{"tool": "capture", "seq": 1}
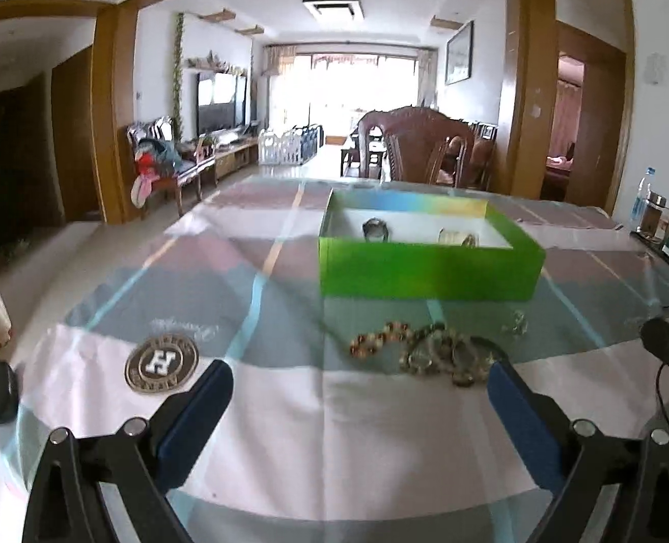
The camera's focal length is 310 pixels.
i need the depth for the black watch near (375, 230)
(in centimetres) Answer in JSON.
{"answer_cm": 49.0}
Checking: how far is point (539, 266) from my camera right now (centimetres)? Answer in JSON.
{"answer_cm": 32.5}
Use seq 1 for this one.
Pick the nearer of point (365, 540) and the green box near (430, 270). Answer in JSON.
{"answer": "point (365, 540)"}
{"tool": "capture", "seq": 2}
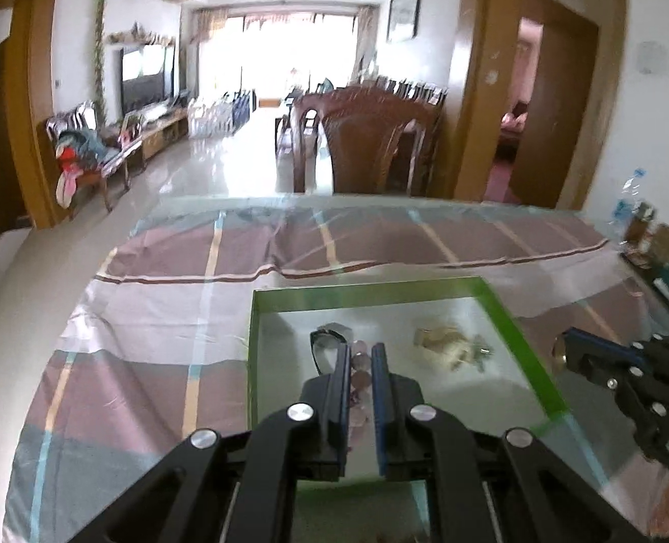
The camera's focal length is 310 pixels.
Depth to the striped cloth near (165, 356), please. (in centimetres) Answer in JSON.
{"answer_cm": 32.6}
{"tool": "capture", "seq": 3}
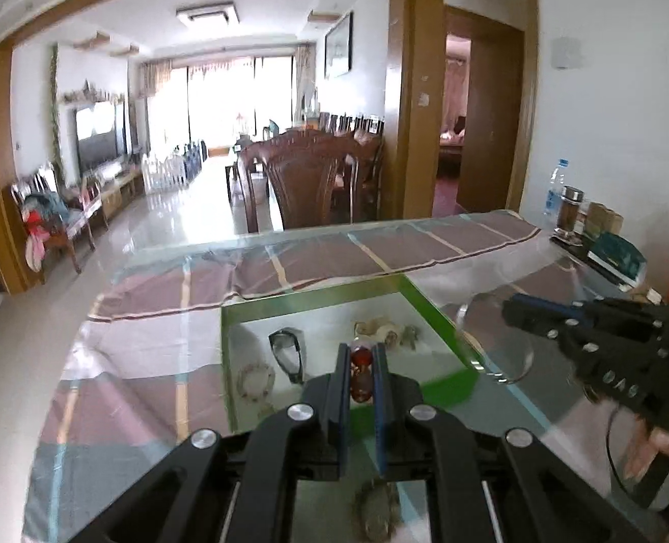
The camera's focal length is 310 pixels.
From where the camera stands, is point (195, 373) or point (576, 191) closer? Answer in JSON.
{"answer": "point (195, 373)"}
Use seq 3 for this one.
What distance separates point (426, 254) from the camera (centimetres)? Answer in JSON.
{"answer_cm": 68.3}
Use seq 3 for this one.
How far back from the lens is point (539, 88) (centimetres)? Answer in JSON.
{"answer_cm": 91.8}
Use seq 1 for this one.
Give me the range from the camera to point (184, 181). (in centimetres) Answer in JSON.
{"answer_cm": 281.6}
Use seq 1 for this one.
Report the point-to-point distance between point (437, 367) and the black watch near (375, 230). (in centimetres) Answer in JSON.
{"answer_cm": 27.7}
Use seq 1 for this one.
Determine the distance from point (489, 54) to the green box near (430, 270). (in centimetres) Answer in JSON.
{"answer_cm": 342.7}
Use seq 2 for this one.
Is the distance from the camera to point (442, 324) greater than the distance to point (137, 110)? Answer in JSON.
{"answer": false}
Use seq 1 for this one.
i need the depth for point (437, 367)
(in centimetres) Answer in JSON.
{"answer_cm": 26.1}
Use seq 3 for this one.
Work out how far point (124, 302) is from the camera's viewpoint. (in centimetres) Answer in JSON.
{"answer_cm": 52.1}
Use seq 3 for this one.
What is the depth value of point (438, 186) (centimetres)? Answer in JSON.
{"answer_cm": 379.1}
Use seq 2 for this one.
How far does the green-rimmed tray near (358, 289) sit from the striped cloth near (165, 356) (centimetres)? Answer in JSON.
{"answer_cm": 24.6}
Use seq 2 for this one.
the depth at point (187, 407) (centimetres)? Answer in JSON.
{"answer_cm": 27.9}
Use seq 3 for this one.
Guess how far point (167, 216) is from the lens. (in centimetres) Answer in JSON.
{"answer_cm": 329.1}
